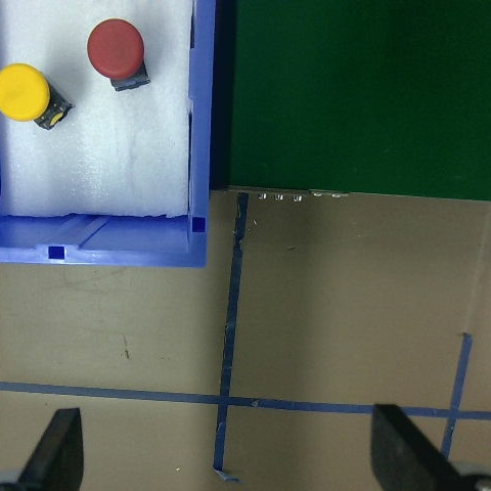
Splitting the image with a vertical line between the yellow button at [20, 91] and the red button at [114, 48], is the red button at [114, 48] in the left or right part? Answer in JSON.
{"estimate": "right"}
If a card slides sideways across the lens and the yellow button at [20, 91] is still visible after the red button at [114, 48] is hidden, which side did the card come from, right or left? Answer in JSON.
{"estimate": "right"}
